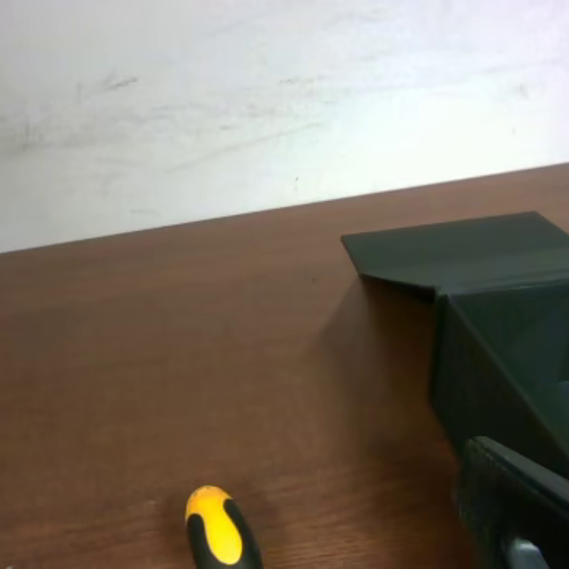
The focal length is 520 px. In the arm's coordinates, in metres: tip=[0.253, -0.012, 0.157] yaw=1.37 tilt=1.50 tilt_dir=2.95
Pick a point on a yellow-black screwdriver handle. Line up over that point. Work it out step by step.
Yellow-black screwdriver handle: pixel (222, 542)
Where the gripper would land: below the picture
Gap right in the picture ≈ -0.016 m
Gap up in the picture ≈ 0.077 m
Picture right, in the arm's axes = (cos(yaw), sin(yaw)) = (cos(1.37), sin(1.37)) = (0.199, 0.980)
Picture up, in the arm's axes = (-sin(yaw), cos(yaw)) = (-0.980, 0.199)
Move = gap right · picture right + gap up · picture up = -0.016 · (0.199, 0.980) + 0.077 · (-0.980, 0.199) = (-0.079, 0.000) m
Goal = tip + move = (0.253, -0.012) + (-0.079, 0.000) = (0.174, -0.012) m
Distance to move = √((-0.079)² + 0.000²) = 0.079 m
Lined up already (within 0.02 m)? 0.079 ≥ 0.02, so no
